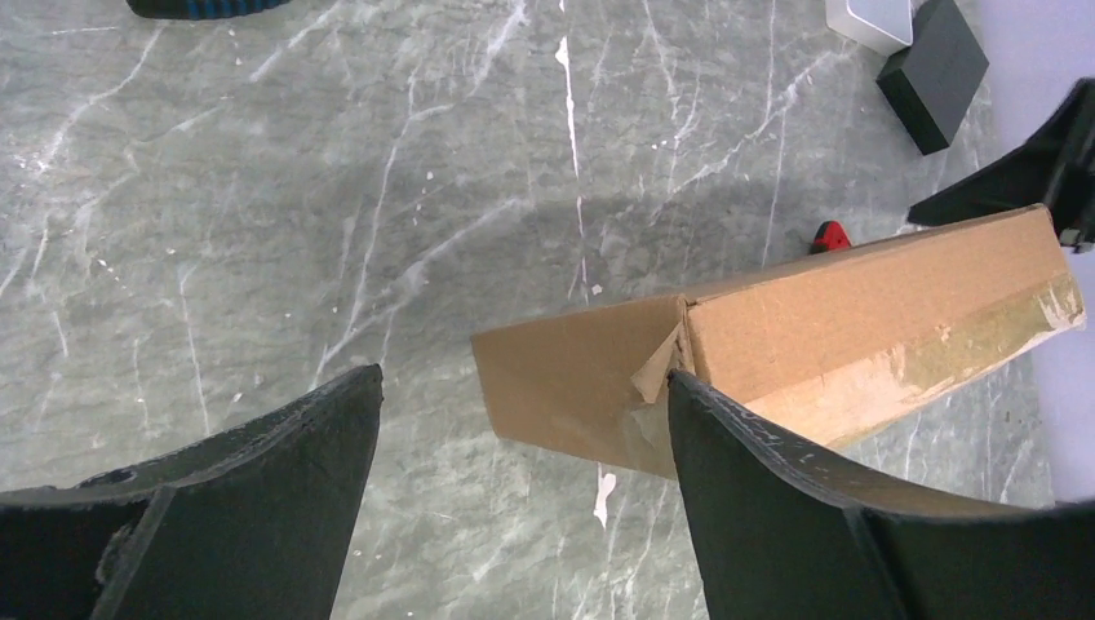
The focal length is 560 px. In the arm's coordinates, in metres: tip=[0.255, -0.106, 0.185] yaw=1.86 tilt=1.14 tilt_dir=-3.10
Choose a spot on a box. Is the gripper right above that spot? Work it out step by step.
Box: pixel (838, 336)
Going straight down, the gripper lands at: (382, 398)
Gap right in the image ≈ 0.115 m
Gap up in the image ≈ 0.019 m
Image right, in the arm's axes = (cos(yaw), sin(yaw)) = (cos(1.86), sin(1.86)) = (-0.285, 0.958)
Image up, in the arm's axes = (-sin(yaw), cos(yaw)) = (-0.958, -0.285)
Move = gap right × image right + gap up × image up = 0.115 × (-0.285, 0.958) + 0.019 × (-0.958, -0.285) = (-0.051, 0.105) m
Goal = tip + move = (0.255, -0.106) + (-0.051, 0.105) = (0.204, -0.001) m
Distance to move = √((-0.051)² + 0.105²) = 0.117 m
Lined up (within 0.02 m)? 0.117 ≥ 0.02, so no
